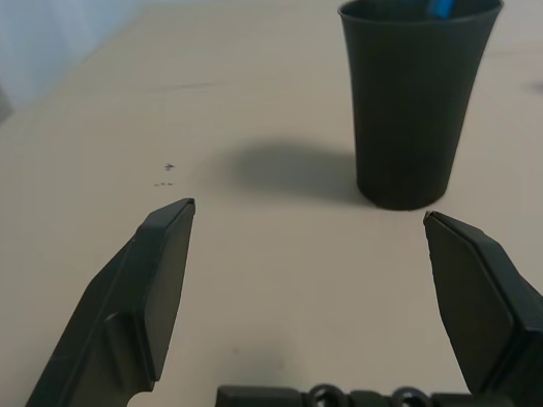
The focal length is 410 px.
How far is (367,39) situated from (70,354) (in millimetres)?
186

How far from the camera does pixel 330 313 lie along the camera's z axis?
20.4cm

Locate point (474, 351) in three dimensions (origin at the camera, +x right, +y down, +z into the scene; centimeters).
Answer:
(4.7, 3.4, 9.3)

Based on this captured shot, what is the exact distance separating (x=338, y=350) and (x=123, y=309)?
0.132 metres

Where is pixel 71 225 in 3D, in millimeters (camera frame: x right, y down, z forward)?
(-145, 16, 296)

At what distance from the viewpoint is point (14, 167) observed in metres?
0.383

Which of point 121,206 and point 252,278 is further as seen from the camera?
point 121,206

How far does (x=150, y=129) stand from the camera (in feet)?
1.345

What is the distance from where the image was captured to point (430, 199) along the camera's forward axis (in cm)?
25.8

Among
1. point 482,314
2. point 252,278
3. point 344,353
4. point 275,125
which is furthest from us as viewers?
point 275,125

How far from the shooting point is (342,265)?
22.8 cm

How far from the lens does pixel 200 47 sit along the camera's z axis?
62.4 cm

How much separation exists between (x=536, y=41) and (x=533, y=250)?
0.342 meters

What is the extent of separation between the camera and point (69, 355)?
70 millimetres

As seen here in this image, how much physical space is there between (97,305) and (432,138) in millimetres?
204

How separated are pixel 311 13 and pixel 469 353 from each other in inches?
27.44

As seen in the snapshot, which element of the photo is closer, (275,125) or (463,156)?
(463,156)

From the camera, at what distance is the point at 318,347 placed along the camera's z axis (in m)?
0.190

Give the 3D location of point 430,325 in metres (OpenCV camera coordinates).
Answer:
(0.075, 0.058, 0.190)

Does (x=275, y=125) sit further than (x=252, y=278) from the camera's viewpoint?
Yes

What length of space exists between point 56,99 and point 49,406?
0.544 meters

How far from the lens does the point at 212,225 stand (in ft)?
0.896

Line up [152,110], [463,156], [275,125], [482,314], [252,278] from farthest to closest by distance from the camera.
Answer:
[152,110] > [275,125] > [463,156] > [252,278] > [482,314]
